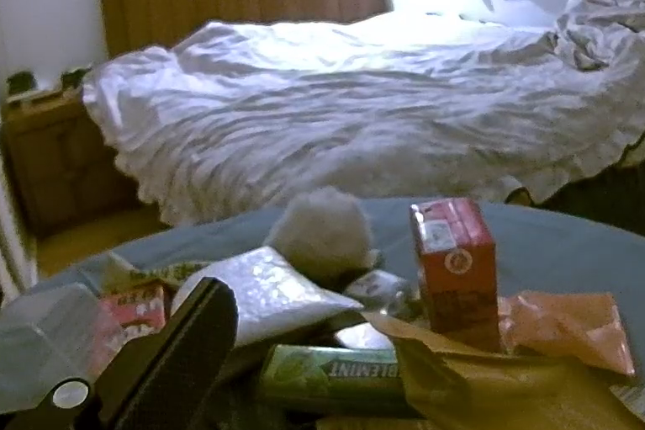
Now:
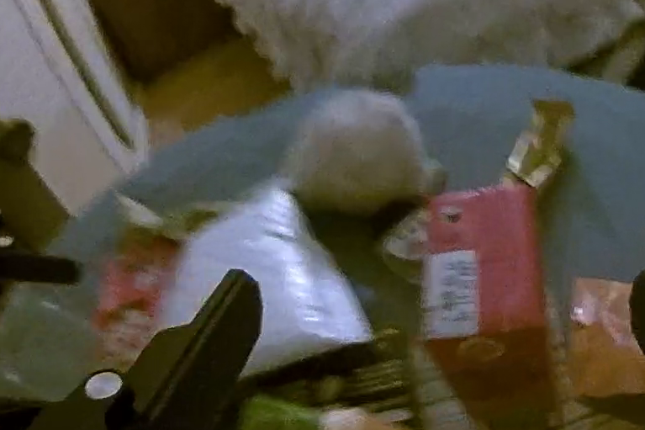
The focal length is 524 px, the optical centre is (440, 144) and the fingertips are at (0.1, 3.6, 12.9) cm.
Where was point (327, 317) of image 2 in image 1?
[328, 297]
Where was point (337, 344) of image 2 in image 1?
[344, 308]
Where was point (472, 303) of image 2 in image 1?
[452, 236]
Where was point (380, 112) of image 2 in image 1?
[345, 201]
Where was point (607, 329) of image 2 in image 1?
[528, 305]
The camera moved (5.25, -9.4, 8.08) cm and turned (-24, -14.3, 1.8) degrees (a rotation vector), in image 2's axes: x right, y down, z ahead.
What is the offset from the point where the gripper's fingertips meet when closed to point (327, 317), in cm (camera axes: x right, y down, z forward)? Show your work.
Match in image 1: (328, 297)
Lens distortion: small
Without the rotation = (328, 297) rotated by (24, 14.3, -1.8) degrees = (465, 72)
Disparity in y = 72 - 317 = -245 px
Pixels from centre = 72 - 144 = -72 px
Depth = (focal length · move down - pixels from centre · move ahead) / disparity = (524 · (-9.4) - (-72) · 8.08) / (-245) = (-4925.6 - (-581.76)) / (-245) = -4343.84 / (-245) = 17.7 cm
Right of the camera ≈ -4.0 cm
Down from the camera ≈ 6.2 cm
Offset = (right, down, depth) - fingertips = (-4.0, 6.2, 17.7) - (0.1, 3.6, 12.9) = (-4.1, 2.6, 4.8) cm
If I closed now, would that point be between the fingertips? no
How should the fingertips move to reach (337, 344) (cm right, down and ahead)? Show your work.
Match in image 1: (344, 308)
Lens distortion: large, but it has little effect on this depth
Without the rotation = (344, 308) rotated by (24, 14.3, -1.8) degrees = (480, 82)
Disparity in y = 82 - 344 = -262 px
Pixels from centre = 82 - 144 = -62 px
Depth = (focal length · move down - pixels from centre · move ahead) / disparity = (524 · (-9.4) - (-62) · 8.08) / (-262) = (-4925.6 - (-500.96)) / (-262) = -4424.64 / (-262) = 16.9 cm
Right of the camera ≈ -3.5 cm
Down from the camera ≈ 6.9 cm
Offset = (right, down, depth) - fingertips = (-3.5, 6.9, 16.9) - (0.1, 3.6, 12.9) = (-3.6, 3.3, 4.0) cm
If I closed now, would that point be between the fingertips? no
